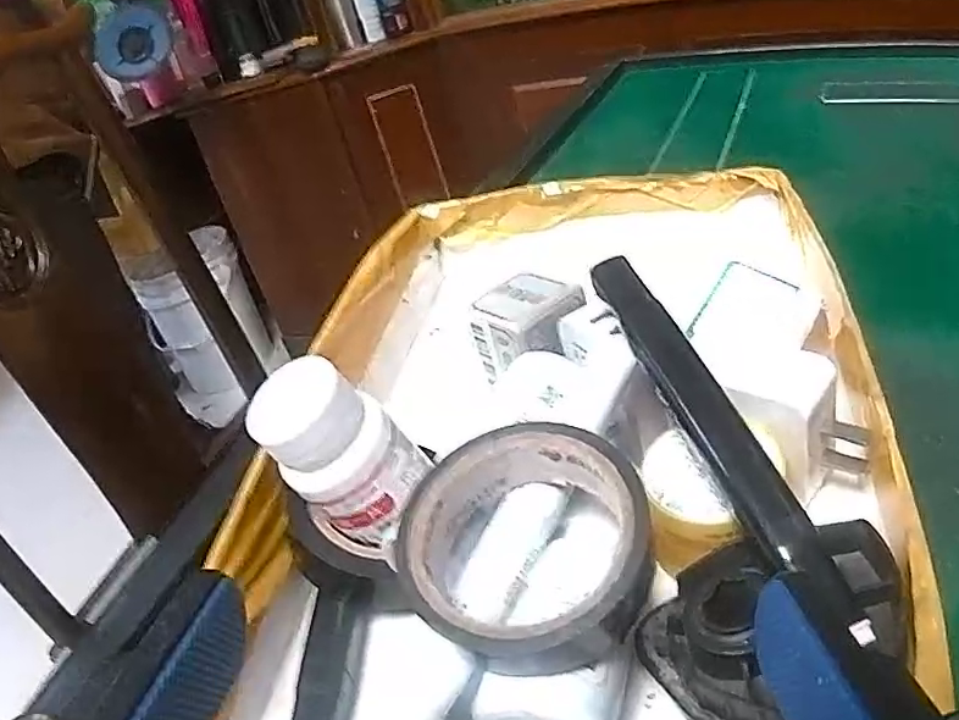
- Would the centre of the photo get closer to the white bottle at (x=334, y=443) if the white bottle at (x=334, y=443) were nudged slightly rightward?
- yes
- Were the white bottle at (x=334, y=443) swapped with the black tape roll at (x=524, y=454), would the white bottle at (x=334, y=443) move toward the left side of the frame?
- no
